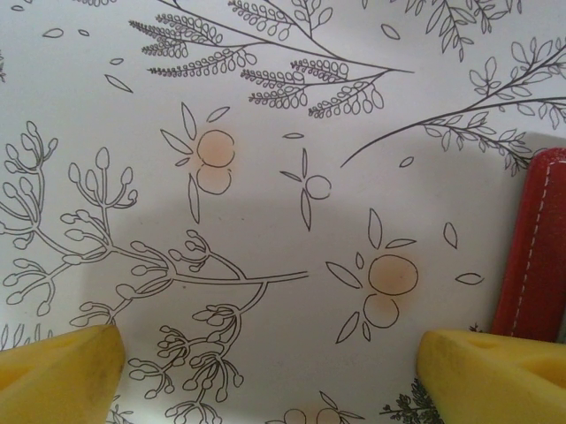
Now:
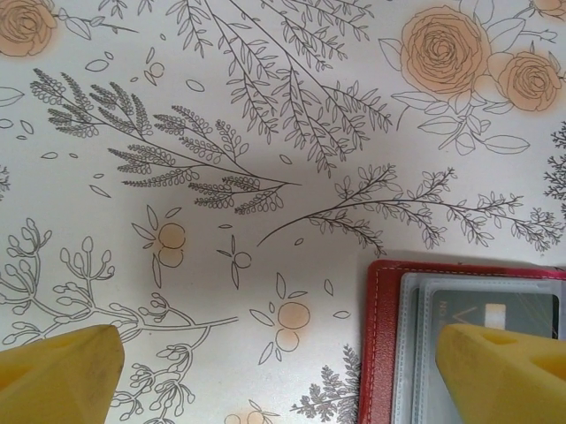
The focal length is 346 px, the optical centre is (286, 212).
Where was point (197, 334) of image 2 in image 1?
[249, 292]
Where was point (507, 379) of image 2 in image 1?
on the gripper
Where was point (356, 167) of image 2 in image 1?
[509, 42]
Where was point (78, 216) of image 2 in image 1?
[90, 119]
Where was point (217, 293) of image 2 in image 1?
[279, 235]
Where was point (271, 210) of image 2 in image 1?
[365, 112]
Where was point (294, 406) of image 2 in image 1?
[387, 408]
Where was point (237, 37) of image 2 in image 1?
out of view
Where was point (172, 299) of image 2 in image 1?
[215, 240]
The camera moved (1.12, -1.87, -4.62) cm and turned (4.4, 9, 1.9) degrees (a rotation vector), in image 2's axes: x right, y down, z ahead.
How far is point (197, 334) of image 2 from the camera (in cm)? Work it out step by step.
Same point in image 1: (249, 292)
Lens distortion: small
Without the rotation = (249, 292) rotated by (-4.4, -9, -1.9) degrees = (194, 326)
Parallax in y = 326 - 334 = -8 px, too small to triangulate
Depth ≈ 13.6 cm
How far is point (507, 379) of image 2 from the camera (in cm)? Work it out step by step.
Same point in image 1: it moves with the camera, so can't triangulate
Depth ≈ 7.0 cm
